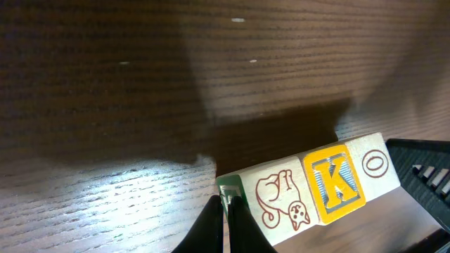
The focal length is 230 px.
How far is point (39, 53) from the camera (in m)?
0.063
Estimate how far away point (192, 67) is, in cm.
8.4
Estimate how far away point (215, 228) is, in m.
0.067
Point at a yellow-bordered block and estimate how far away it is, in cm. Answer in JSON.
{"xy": [333, 181], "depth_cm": 9.5}
